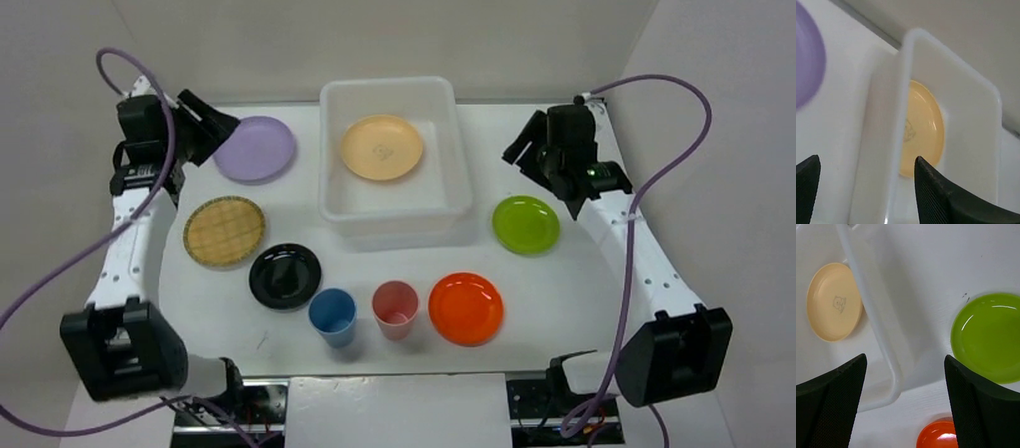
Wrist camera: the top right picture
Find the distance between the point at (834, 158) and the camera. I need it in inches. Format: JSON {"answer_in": 16.6}
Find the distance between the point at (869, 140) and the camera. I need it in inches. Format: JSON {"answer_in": 17.3}
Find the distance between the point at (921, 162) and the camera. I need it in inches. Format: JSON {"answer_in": 5.2}
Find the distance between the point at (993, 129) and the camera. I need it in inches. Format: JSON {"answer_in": 23.4}
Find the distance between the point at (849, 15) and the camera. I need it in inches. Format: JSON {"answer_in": 19.7}
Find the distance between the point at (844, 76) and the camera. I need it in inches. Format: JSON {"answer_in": 18.3}
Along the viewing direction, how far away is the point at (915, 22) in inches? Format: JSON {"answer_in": 21.5}
